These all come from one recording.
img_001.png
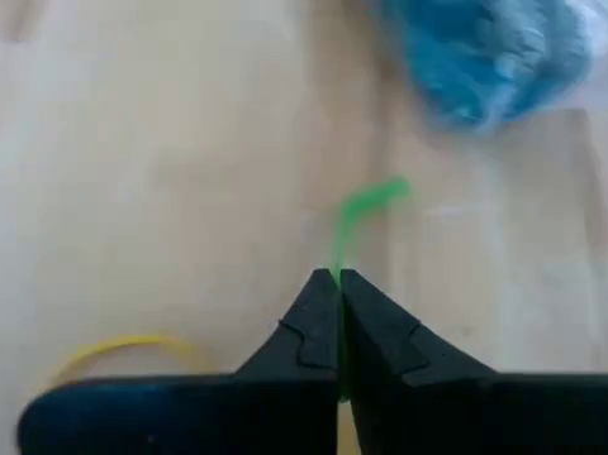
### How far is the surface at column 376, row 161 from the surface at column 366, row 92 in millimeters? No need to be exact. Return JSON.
{"result_mm": 29}

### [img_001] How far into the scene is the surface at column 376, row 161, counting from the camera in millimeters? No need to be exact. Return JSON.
{"result_mm": 151}

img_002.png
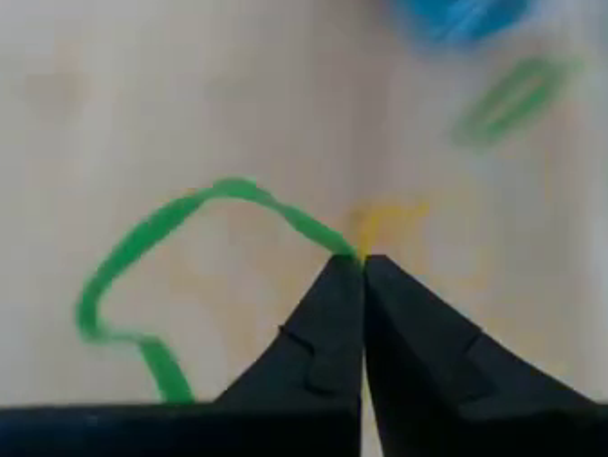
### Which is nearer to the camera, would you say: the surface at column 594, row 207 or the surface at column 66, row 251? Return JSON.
{"result": "surface at column 66, row 251"}

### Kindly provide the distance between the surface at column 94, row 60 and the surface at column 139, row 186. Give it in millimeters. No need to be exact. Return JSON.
{"result_mm": 52}

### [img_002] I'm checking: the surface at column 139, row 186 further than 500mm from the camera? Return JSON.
{"result": false}

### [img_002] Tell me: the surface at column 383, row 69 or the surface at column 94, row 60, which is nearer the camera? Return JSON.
{"result": "surface at column 94, row 60"}

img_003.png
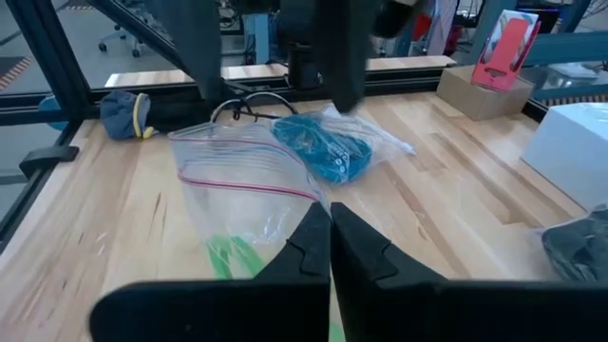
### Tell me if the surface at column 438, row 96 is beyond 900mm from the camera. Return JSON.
{"result": false}

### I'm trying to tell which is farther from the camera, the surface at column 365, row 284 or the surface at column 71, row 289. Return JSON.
{"result": "surface at column 71, row 289"}

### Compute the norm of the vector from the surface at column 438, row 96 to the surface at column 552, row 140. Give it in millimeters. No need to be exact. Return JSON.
{"result_mm": 224}

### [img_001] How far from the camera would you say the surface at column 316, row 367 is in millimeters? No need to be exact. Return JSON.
{"result_mm": 61}

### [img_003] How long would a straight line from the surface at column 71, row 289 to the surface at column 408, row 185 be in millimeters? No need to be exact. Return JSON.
{"result_mm": 352}

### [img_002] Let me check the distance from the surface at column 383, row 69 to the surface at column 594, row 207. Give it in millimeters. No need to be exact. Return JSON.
{"result_mm": 125}

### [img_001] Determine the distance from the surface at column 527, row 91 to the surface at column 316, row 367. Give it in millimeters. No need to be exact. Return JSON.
{"result_mm": 142}

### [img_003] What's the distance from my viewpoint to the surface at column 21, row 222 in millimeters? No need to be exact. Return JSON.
{"result_mm": 311}

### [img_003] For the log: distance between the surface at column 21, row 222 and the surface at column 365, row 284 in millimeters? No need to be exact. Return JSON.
{"result_mm": 388}

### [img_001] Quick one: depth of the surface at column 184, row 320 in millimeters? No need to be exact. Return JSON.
{"result_mm": 114}

